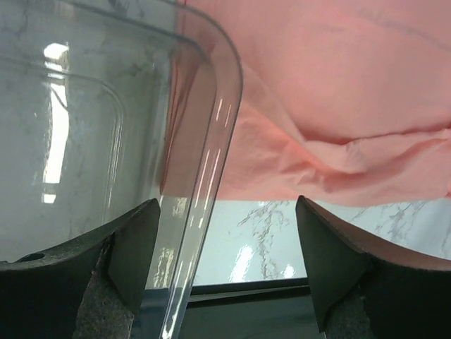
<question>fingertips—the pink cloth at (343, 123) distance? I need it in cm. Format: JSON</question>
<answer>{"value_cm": 23.7}</answer>
